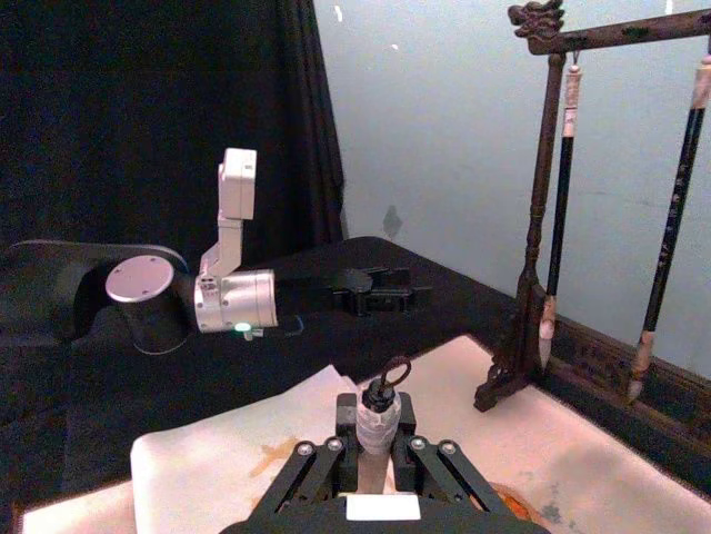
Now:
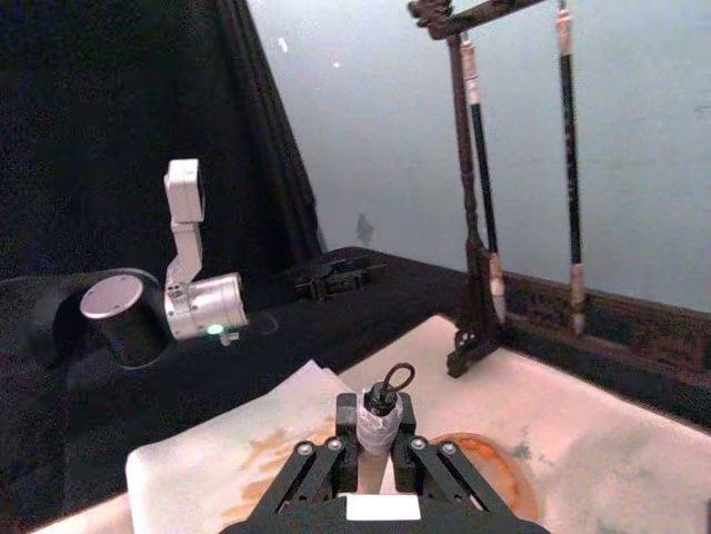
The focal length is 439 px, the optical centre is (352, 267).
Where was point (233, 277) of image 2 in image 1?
[269, 275]
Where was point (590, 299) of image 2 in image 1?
[654, 369]
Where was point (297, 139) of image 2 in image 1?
[336, 116]
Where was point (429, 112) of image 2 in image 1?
[489, 118]
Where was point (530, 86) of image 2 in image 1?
[612, 113]
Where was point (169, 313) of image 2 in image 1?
[198, 304]
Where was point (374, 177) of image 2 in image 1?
[414, 172]
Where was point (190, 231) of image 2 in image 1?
[236, 228]
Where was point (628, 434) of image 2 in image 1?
[668, 516]
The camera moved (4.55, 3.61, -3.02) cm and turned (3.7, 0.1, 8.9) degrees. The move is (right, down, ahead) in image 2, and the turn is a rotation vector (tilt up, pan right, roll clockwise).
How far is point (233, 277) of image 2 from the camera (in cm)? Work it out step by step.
Match in image 1: (269, 275)
Lens distortion: small
Without the rotation = (269, 275) rotated by (-3.7, -0.1, -8.9) degrees = (272, 316)
Parallax in x = 272 - 233 = 39 px
Pixels from centre = 272 - 352 = -80 px
Depth = (focal length * move right - pixels from centre * move ahead) / parallax = (439 * 4.55 - (-80) * (-3.02)) / 39 = (1997.45 - 241.6) / 39 = 1755.85 / 39 = 45.0 cm
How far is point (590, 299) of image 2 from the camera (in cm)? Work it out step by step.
Match in image 1: (654, 369)
Lens distortion: small
Without the rotation = (654, 369) rotated by (-3.7, -0.1, -8.9) degrees = (672, 350)
Parallax in x = 672 - 590 = 82 px
Pixels from centre = 672 - 352 = 320 px
Depth = (focal length * move right - pixels from centre * move ahead) / parallax = (439 * 4.55 - 320 * (-3.02)) / 82 = (1997.45 - (-966.4)) / 82 = 2963.85 / 82 = 36.1 cm
